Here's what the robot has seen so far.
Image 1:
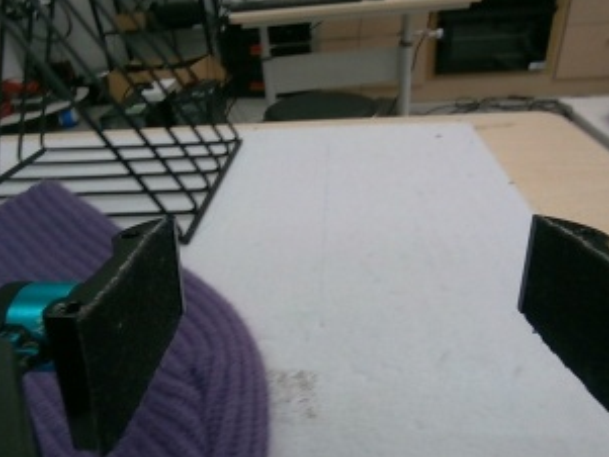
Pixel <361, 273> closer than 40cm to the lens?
Yes
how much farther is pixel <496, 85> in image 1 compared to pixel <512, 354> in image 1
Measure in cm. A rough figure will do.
232
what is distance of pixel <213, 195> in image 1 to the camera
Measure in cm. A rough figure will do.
31
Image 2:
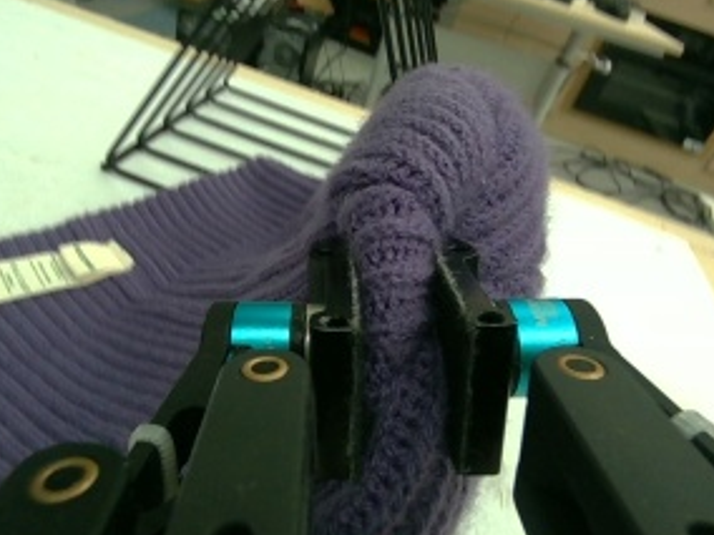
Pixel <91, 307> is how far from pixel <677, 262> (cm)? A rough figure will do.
40
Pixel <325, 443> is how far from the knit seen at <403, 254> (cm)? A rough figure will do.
3
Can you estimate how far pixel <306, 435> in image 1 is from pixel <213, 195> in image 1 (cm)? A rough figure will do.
19
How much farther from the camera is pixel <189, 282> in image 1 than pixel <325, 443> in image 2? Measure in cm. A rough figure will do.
11
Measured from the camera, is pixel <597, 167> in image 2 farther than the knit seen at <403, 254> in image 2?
Yes
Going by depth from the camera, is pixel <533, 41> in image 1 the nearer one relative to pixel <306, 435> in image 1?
No
